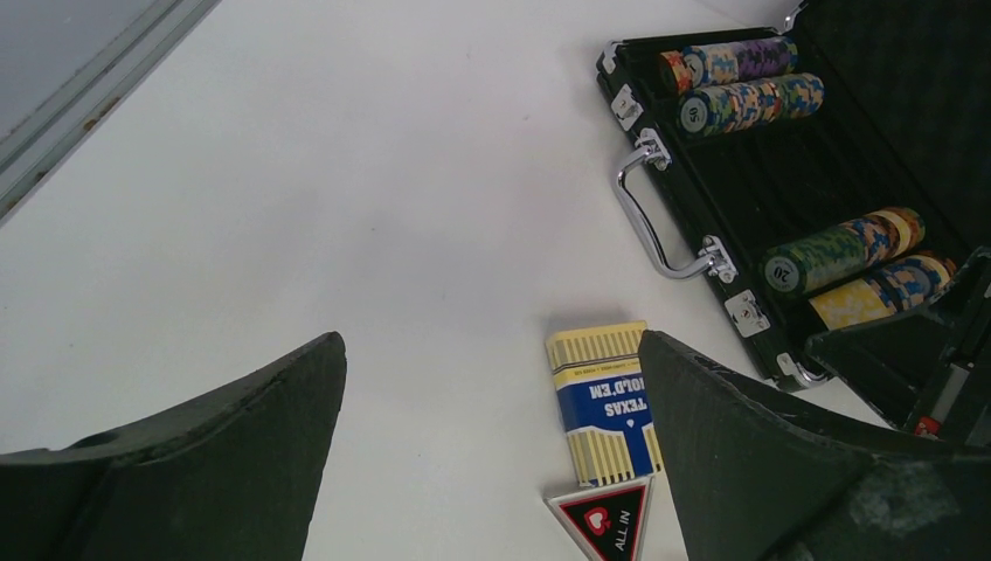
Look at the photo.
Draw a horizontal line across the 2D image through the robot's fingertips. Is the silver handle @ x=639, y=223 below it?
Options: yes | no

no

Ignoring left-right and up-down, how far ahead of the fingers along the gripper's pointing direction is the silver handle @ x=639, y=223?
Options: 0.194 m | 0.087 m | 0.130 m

0.194 m

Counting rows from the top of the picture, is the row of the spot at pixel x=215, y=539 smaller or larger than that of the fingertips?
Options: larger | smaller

larger

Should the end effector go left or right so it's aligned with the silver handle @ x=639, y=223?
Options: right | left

right

